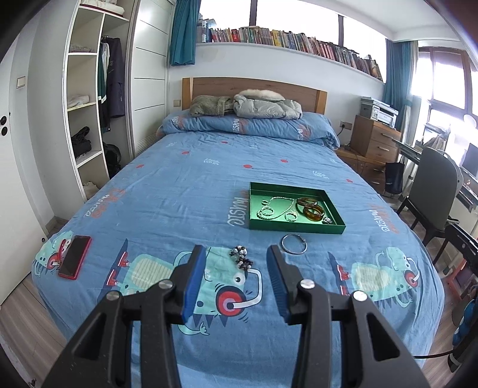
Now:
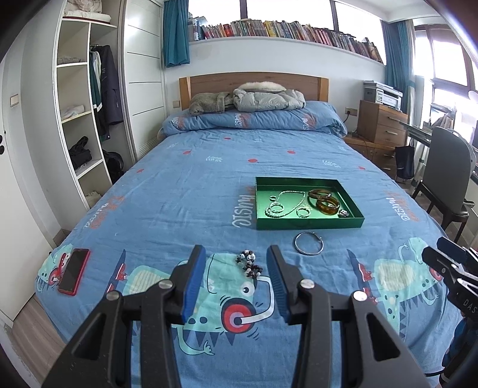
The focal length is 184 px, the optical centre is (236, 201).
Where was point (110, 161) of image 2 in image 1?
[108, 153]
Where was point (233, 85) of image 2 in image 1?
[234, 90]
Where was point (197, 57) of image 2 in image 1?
[203, 59]
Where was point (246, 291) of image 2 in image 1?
[237, 280]
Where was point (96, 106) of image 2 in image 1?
[101, 98]
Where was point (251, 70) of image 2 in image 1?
[253, 77]
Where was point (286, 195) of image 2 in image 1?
[276, 201]
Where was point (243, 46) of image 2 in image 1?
[248, 52]
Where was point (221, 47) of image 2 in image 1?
[227, 51]
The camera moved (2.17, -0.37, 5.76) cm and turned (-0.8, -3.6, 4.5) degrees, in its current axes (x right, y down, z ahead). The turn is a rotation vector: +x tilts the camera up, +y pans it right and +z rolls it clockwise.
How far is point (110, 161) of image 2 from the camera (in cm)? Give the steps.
In image 1: (108, 153)
Lens distortion: too large to triangulate
Estimated depth ≈ 126.2 cm
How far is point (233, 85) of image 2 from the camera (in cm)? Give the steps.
In image 1: (234, 90)
Lens distortion: too large to triangulate
Estimated depth ≈ 160.1 cm
